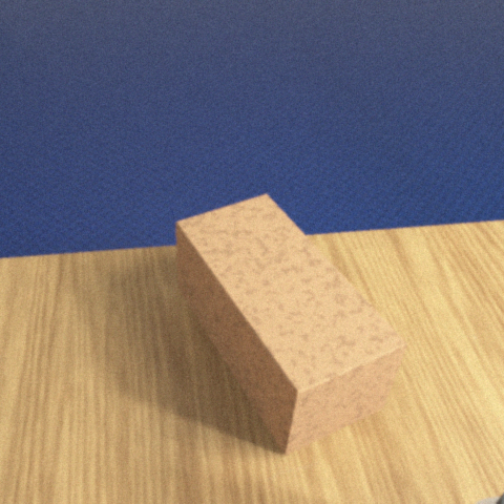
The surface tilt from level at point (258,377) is 90°.
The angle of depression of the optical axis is 43°.
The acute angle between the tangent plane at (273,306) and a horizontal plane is 0°.
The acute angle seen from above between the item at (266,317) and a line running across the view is 60°.
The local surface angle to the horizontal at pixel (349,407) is 90°.
